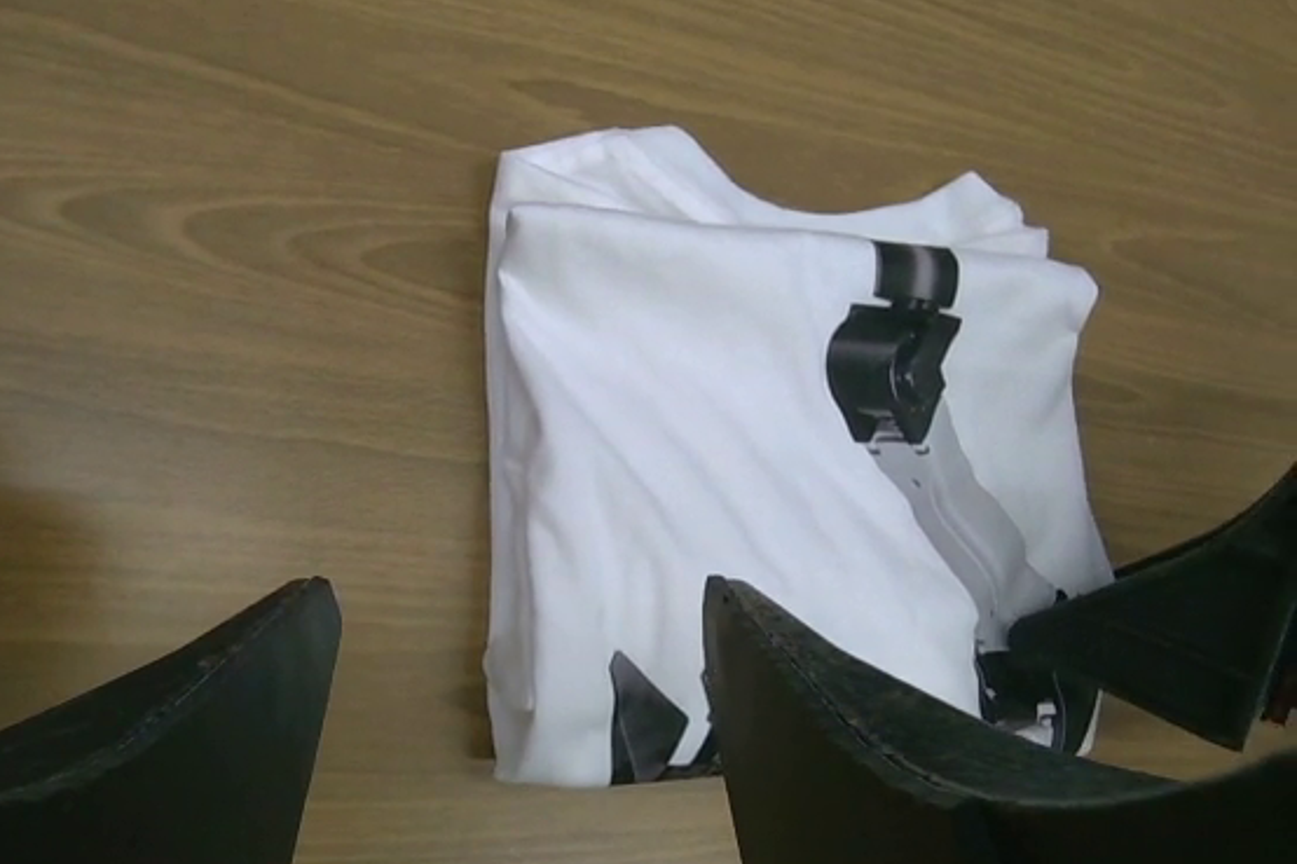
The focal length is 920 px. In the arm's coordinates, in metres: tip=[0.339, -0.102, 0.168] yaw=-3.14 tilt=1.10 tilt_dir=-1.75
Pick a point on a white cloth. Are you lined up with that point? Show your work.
White cloth: pixel (675, 448)
Where the gripper would land if lowered straight down: (379, 627)
Error right in the image ≈ 0.095 m
Error up in the image ≈ 0.061 m
Image right, in the arm's axes = (cos(yaw), sin(yaw)) = (cos(-3.14), sin(-3.14)) = (-1.000, -0.002)
Image up, in the arm's axes = (-sin(yaw), cos(yaw)) = (0.002, -1.000)
Move = error right × image right + error up × image up = 0.095 × (-1.000, -0.002) + 0.061 × (0.002, -1.000) = (-0.095, -0.061) m
New position = tip + move = (0.339, -0.102) + (-0.095, -0.061) = (0.244, -0.163) m
Distance to move = √((-0.095)² + (-0.061)²) = 0.113 m
Lined up (within 0.02 m)? 0.113 ≥ 0.02, so no
